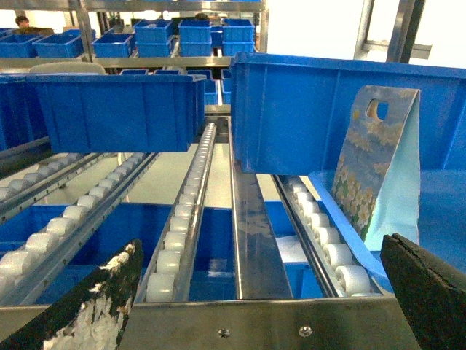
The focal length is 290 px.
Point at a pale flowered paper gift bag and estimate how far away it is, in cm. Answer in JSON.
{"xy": [376, 189], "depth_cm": 27.0}
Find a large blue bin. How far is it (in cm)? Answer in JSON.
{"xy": [140, 122], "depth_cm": 65.7}
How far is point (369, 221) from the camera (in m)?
0.28
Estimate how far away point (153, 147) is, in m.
0.68
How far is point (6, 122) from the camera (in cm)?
59.0
